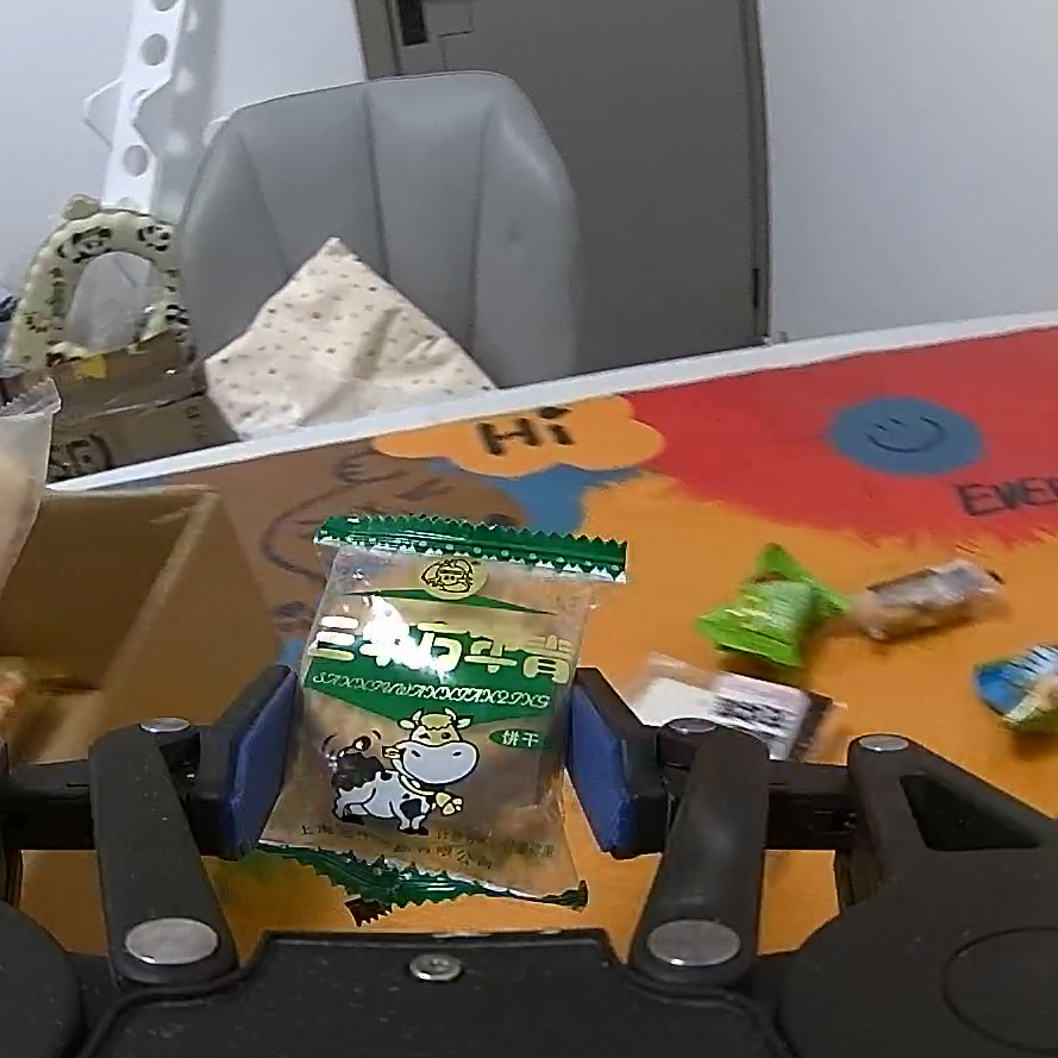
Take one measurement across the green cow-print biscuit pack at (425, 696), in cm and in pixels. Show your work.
Physical size ≈ 4.1 cm
Endpoints: (302, 677), (564, 718)
Size in the image = sqrt((564 - 302)^2 + (718 - 677)^2) = 265 px
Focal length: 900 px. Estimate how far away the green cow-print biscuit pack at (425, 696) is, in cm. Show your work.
Depth = focal length * physical size / size in the image = 900 * 4.1 / 265 = 13.9 cm
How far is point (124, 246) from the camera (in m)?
1.515
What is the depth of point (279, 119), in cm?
102.8
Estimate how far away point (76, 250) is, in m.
1.495
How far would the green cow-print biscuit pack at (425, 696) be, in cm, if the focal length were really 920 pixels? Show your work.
Depth = focal length * physical size / size in the image = 920 * 4.1 / 265 = 14.2 cm
